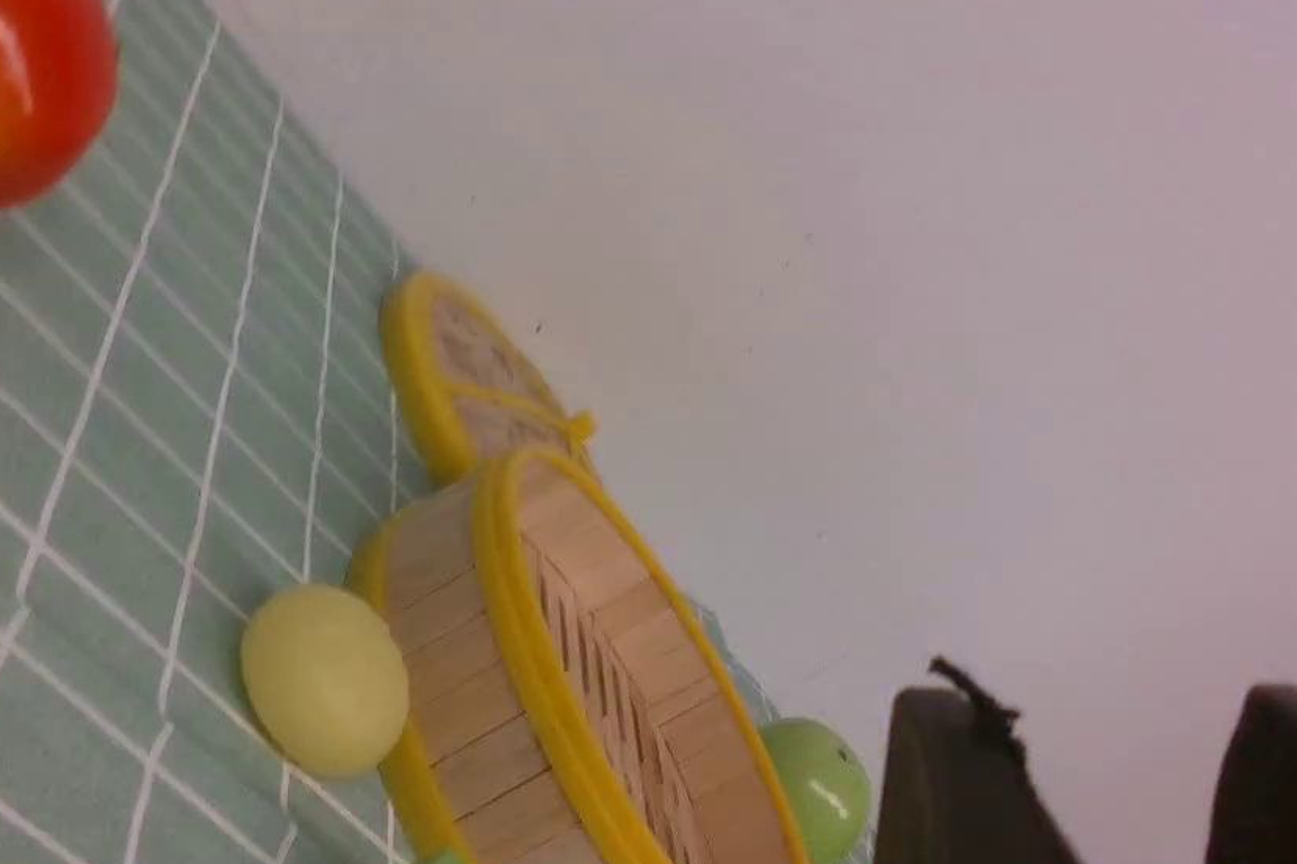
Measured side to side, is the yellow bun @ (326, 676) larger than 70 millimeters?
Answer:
no
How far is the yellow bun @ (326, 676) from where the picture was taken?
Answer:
38.4 centimeters, roughly.
